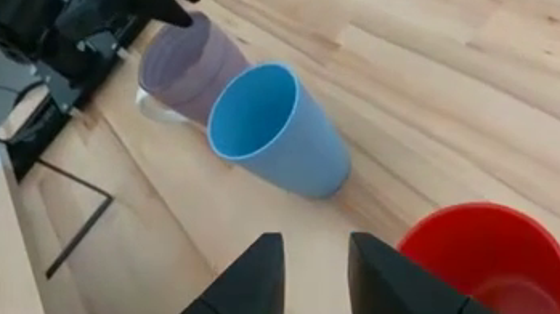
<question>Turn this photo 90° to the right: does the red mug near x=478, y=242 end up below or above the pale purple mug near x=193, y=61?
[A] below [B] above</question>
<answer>[A] below</answer>
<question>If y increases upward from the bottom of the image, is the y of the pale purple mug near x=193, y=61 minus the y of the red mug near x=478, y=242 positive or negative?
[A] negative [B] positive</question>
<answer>[B] positive</answer>
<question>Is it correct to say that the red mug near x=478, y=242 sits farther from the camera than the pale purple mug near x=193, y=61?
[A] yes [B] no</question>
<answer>[B] no</answer>
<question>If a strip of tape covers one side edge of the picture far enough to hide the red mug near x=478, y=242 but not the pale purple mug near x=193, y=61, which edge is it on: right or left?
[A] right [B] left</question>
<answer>[A] right</answer>
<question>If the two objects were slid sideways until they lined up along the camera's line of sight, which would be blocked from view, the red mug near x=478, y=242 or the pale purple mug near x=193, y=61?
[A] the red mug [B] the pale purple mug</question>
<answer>[B] the pale purple mug</answer>
